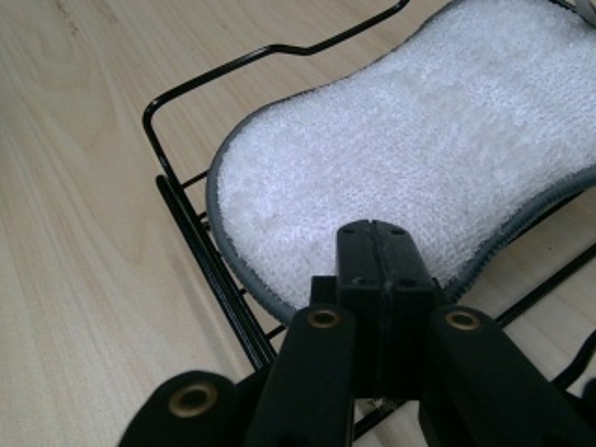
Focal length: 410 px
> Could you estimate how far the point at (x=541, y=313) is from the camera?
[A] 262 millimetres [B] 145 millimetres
B
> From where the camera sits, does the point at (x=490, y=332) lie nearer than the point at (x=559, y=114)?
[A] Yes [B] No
A
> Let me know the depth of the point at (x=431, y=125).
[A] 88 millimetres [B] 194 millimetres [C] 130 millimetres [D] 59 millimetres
C
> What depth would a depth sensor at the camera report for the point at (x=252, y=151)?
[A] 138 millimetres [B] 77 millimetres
A
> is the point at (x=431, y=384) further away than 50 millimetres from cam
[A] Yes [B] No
A
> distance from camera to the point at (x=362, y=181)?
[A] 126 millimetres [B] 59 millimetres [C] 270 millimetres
A
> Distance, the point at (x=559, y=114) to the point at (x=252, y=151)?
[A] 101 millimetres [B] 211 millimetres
A
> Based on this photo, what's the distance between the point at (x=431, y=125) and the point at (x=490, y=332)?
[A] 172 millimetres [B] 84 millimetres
B
